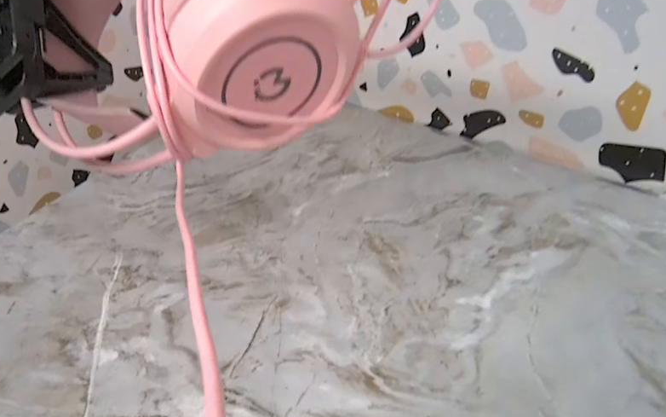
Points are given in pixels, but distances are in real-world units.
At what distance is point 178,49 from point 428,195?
0.364 metres

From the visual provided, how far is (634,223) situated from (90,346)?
0.472m

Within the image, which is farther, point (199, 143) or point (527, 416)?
point (527, 416)

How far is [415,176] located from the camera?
2.032 feet

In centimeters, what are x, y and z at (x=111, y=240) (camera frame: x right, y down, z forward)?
(-23.2, 3.1, 57.0)

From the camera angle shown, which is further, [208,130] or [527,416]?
[527,416]

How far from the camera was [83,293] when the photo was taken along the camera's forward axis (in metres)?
0.508

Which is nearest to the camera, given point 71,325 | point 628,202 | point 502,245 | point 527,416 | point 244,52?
point 244,52

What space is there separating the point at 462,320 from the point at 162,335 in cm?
24.2

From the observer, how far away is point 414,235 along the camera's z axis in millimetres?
546

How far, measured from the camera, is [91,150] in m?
0.314

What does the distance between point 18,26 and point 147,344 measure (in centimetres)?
24.4

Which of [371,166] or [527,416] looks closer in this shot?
[527,416]

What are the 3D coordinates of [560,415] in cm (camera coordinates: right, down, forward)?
(14.5, 12.8, 39.0)

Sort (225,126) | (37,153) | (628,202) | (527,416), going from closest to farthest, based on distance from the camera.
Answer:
(225,126), (527,416), (628,202), (37,153)

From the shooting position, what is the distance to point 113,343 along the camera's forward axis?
45.6 centimetres

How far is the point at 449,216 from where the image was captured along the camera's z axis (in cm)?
56.4

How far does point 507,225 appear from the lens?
550 mm

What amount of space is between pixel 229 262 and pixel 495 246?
9.24 inches

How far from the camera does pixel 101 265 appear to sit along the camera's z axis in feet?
1.764

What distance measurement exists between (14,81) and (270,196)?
0.306 meters

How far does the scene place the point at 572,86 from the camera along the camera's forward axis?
61.7cm

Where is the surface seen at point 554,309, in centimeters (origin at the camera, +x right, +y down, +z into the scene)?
(16.3, 7.5, 46.7)
